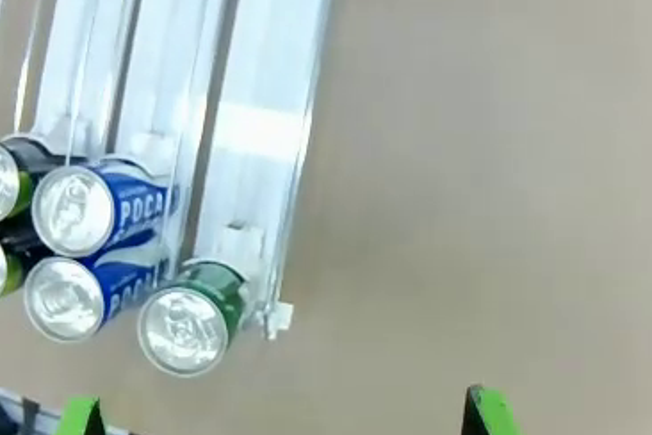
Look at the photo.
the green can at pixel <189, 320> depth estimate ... 350 millimetres.
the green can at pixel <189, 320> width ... 49 millimetres.
